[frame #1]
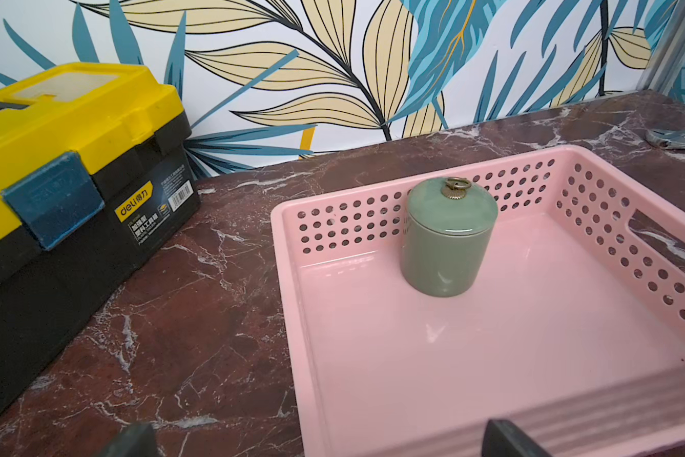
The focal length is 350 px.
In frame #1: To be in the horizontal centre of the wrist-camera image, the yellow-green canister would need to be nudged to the left.
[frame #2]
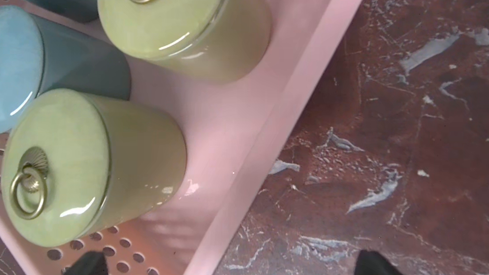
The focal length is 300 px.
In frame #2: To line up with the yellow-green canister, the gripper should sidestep left.
